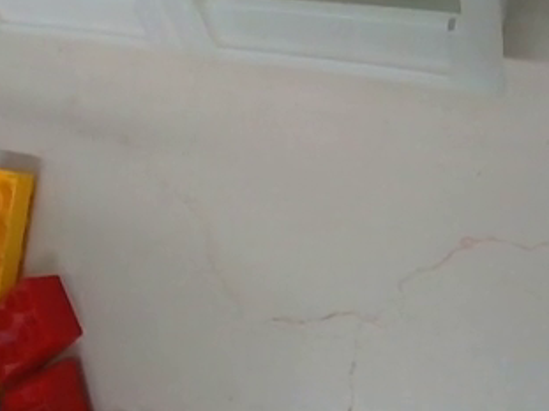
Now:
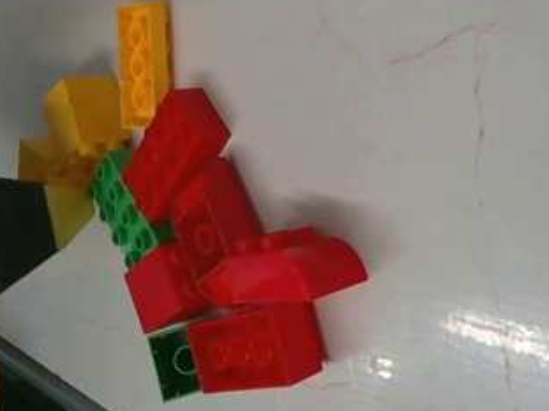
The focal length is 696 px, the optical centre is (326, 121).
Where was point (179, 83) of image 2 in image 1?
[30, 264]
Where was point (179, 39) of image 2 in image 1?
[40, 216]
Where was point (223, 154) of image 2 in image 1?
[69, 353]
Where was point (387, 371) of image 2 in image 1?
out of view
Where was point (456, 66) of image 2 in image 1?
[336, 343]
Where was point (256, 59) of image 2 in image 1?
[128, 267]
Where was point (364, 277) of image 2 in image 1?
out of view
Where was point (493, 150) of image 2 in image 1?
out of view
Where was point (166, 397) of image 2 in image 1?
out of view
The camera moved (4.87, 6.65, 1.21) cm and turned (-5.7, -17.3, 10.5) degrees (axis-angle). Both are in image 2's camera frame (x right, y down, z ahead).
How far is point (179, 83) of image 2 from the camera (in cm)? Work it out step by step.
In image 1: (30, 264)
Lens distortion: small
With the camera's turn undone = (30, 264) rotated by (5.7, 17.3, -10.5) degrees = (280, 214)
Disparity in y = 214 - 83 = 131 px
Pixels from centre = 214 - 121 = 93 px
Depth = (focal length × move down - pixels from centre × move ahead) / disparity = (696 × 6.65 - 93 × 1.21) / 131 = (4628.4 - 112.53) / 131 = 4515.87 / 131 = 34.5 cm
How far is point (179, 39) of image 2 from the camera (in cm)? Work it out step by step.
In image 1: (40, 216)
Lens distortion: small
With the camera's turn undone = (40, 216) rotated by (5.7, 17.3, -10.5) degrees = (279, 170)
Disparity in y = 170 - 39 = 131 px
Pixels from centre = 170 - 121 = 49 px
Depth = (focal length × move down - pixels from centre × move ahead) / disparity = (696 × 6.65 - 49 × 1.21) / 131 = (4628.4 - 59.29) / 131 = 4569.11 / 131 = 34.9 cm
